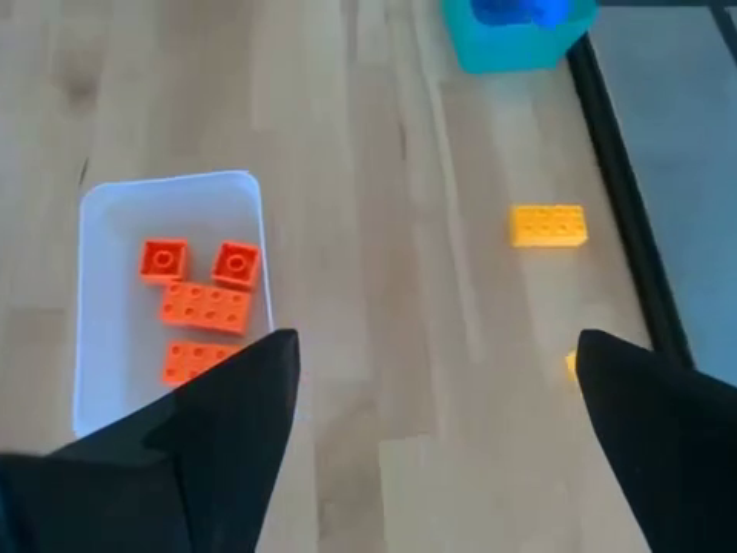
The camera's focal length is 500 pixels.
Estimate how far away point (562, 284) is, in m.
0.445
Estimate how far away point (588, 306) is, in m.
0.440
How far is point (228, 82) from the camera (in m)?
0.487
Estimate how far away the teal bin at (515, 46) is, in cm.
49.2
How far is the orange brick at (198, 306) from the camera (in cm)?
38.4
